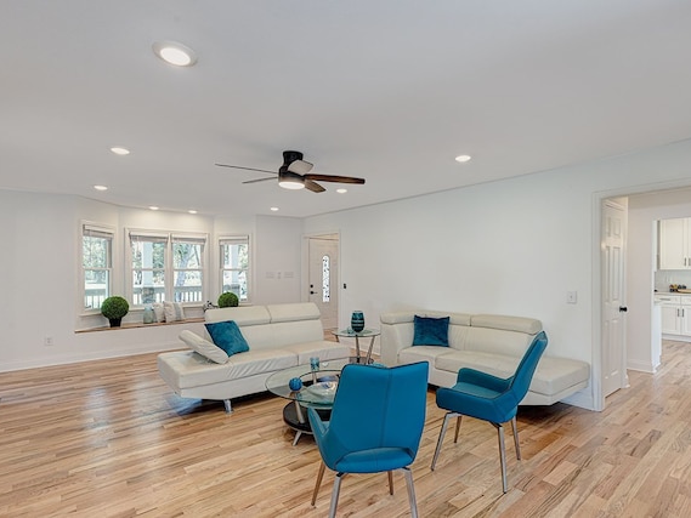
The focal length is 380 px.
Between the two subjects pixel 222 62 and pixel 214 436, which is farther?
pixel 214 436

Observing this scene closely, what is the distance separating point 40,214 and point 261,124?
15.0 feet

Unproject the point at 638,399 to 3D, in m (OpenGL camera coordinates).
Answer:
(3.12, -1.50, -4.14)

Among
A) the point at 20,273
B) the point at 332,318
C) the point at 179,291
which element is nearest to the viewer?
the point at 20,273

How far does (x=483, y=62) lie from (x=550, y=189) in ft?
8.94

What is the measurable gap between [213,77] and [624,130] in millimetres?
3021

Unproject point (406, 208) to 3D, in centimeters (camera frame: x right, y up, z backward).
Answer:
(92, 78, -586)

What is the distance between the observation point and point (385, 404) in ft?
6.36

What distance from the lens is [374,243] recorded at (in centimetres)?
637

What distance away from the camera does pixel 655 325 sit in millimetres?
5185

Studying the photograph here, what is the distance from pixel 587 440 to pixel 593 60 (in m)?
2.90

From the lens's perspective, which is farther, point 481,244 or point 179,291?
point 179,291

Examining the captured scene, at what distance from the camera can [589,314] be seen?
3.93 m

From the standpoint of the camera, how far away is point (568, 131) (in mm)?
3016

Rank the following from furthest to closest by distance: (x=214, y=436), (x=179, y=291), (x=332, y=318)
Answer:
(x=332, y=318)
(x=179, y=291)
(x=214, y=436)

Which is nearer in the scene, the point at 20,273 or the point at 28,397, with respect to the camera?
the point at 28,397

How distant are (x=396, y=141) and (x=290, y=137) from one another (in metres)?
0.87

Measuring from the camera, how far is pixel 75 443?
3121mm

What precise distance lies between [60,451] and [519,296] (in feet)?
15.3

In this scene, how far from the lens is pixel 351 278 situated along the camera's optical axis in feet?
22.3

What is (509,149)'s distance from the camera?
3.45 m

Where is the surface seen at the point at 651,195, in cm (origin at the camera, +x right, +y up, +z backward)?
(390, 81, -496)

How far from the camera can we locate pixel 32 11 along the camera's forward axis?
1.53 metres
